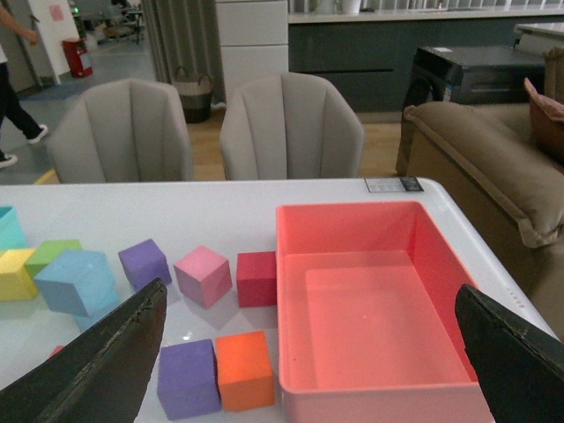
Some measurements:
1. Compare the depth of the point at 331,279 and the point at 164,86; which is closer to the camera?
The point at 331,279.
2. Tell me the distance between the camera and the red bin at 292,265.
24 in.
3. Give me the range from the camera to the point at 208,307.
22 in.
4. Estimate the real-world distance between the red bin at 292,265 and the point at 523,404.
22 in.
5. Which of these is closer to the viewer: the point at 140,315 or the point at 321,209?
The point at 140,315.
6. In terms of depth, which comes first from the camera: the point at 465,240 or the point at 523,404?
The point at 523,404.
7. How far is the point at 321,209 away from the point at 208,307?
10 in.
